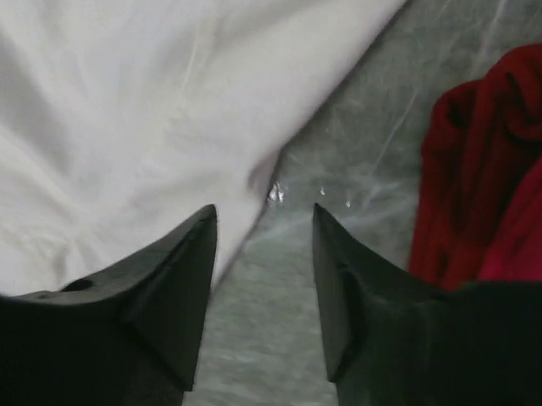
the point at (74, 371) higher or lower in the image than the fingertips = lower
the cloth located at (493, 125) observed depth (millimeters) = 135
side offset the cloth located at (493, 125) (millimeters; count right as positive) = 80
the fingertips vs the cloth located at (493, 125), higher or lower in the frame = lower
